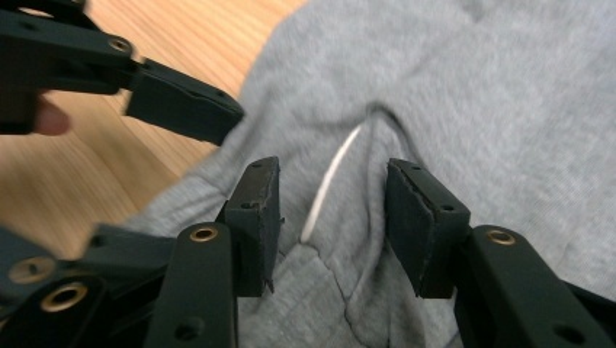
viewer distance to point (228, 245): 2.5 in.
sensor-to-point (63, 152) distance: 6.4 in.
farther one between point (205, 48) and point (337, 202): Point (205, 48).
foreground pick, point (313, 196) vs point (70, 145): Point (313, 196).
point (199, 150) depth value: 6.3 in.
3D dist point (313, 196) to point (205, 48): 4.9 in.
